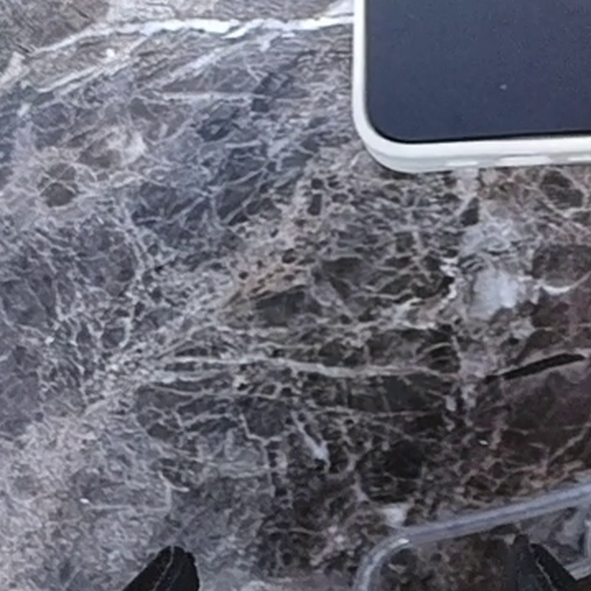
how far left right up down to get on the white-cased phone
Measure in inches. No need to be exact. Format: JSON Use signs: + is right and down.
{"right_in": 1, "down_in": -4}
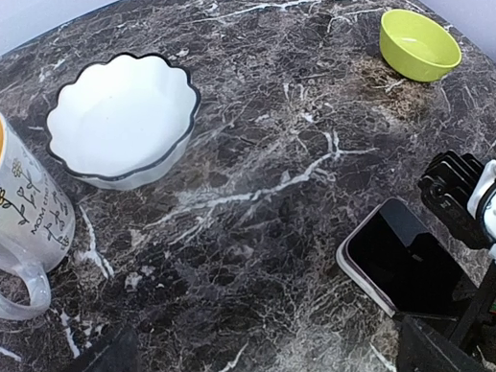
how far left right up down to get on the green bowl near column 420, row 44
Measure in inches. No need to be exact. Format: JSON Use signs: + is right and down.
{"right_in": 8, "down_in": -3}
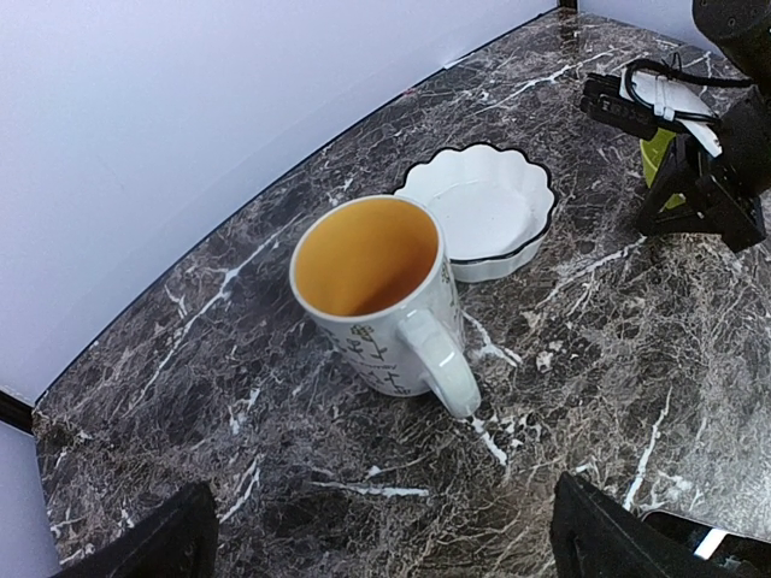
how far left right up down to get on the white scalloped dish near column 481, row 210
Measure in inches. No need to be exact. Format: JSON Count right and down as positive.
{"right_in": 4, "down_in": 0}
